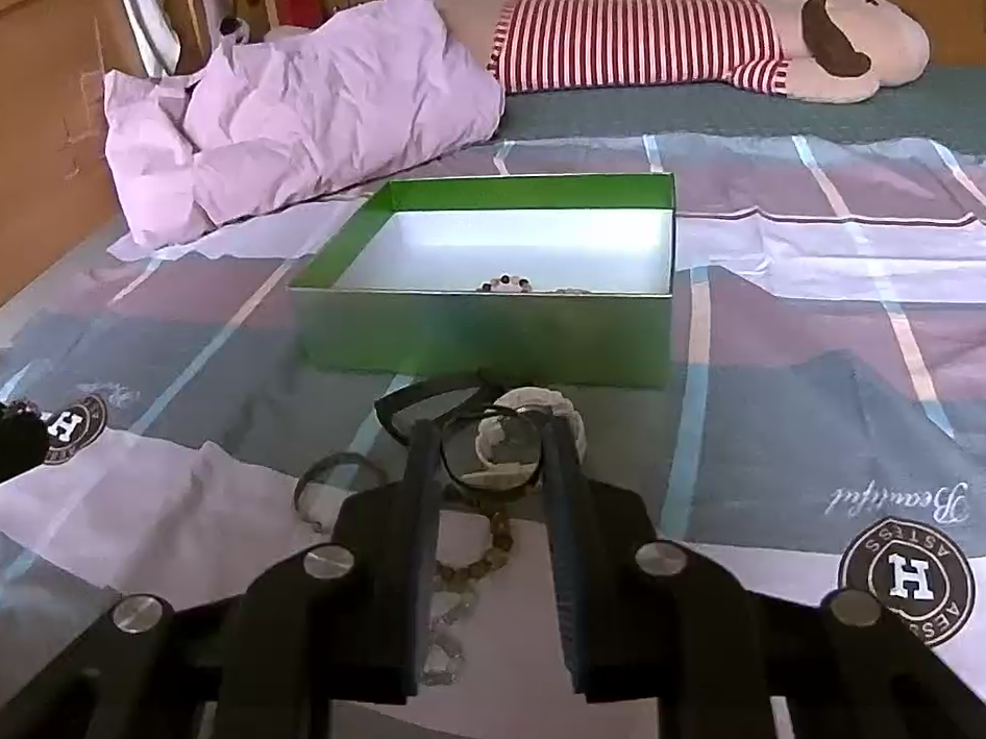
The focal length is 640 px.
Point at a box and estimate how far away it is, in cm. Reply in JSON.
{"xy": [392, 296], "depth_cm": 42.5}
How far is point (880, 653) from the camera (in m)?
0.05
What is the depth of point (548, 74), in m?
1.10
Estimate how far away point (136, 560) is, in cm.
32.1
